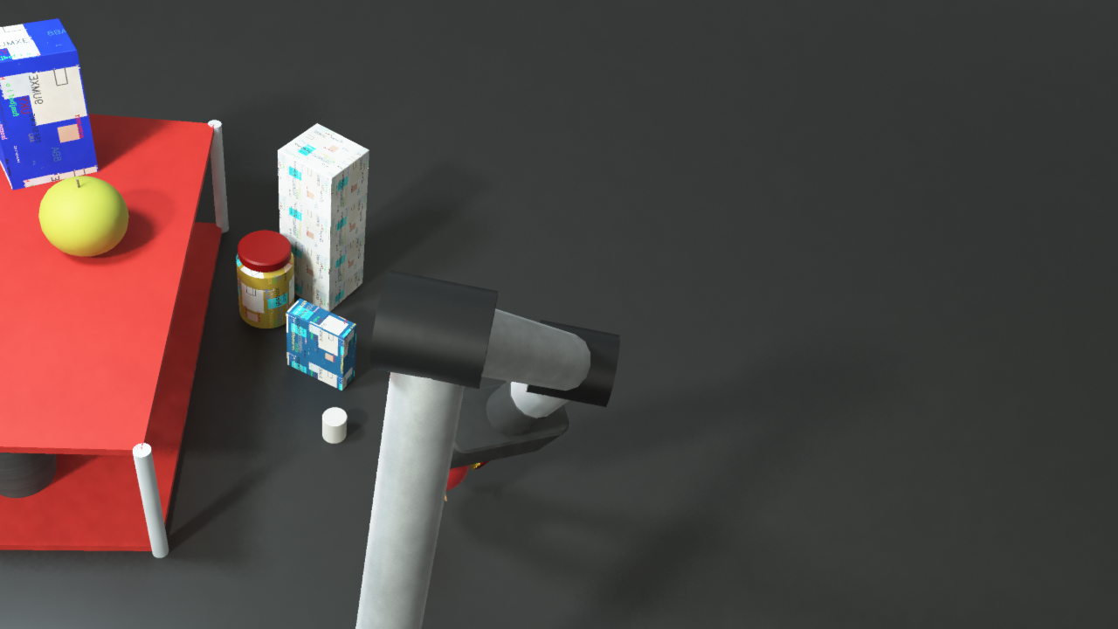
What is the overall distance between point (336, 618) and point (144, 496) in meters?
0.220

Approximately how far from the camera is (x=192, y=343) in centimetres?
123.3

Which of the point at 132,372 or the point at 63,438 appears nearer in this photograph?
the point at 63,438

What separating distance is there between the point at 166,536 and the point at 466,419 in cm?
36.0

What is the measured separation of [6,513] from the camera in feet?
3.425

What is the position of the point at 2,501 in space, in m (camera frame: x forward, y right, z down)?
(1.052, -0.559, 0.188)

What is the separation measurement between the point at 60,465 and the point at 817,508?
83.8cm

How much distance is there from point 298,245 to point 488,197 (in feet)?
1.137

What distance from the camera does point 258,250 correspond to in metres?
1.214

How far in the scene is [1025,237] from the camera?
1685 mm

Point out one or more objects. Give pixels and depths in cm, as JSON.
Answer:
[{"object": "box", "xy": [324, 213], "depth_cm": 120.4}, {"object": "cylinder", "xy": [334, 425], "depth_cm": 115.7}]

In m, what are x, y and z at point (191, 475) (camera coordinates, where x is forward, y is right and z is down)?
(1.119, -0.393, 0.172)

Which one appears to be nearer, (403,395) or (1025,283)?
(403,395)

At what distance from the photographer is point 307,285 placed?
1.303 m

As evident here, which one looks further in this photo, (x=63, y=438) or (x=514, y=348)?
(x=63, y=438)

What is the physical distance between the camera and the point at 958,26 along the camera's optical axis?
2164 millimetres

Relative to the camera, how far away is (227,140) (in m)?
1.515

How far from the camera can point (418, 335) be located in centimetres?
57.8
